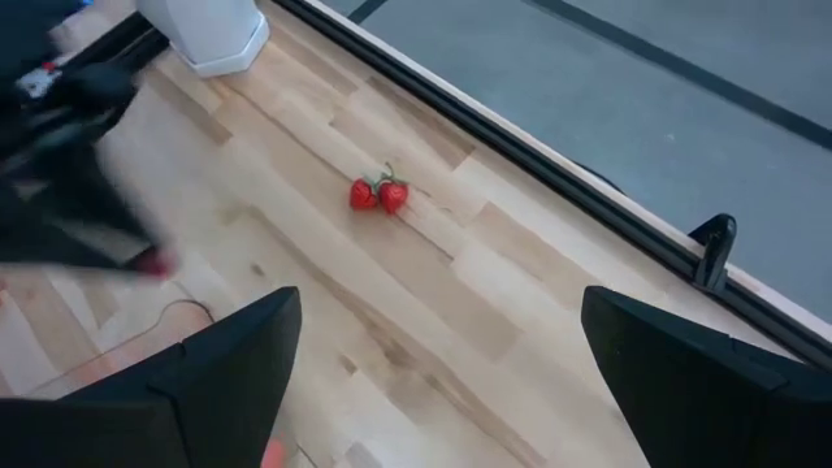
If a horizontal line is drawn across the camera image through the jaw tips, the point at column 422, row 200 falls above it.
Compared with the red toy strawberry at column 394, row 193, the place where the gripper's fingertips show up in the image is lower.
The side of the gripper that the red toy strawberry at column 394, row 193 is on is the left.
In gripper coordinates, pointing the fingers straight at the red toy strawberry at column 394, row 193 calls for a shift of 3.2 centimetres left and 6.3 centimetres down.
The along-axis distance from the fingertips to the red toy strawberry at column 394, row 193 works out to 33.9 centimetres.
